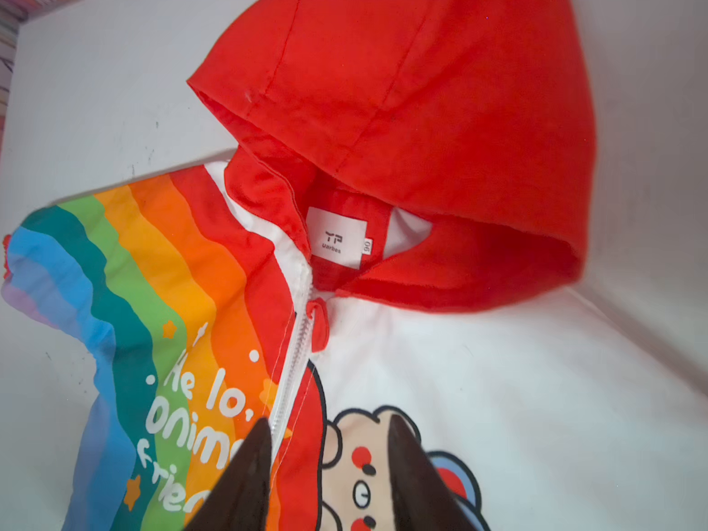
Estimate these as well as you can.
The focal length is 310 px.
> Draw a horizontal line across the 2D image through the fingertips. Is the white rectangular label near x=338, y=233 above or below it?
above
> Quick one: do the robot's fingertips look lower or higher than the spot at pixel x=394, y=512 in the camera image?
higher
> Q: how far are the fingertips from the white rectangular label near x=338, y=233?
0.129 meters
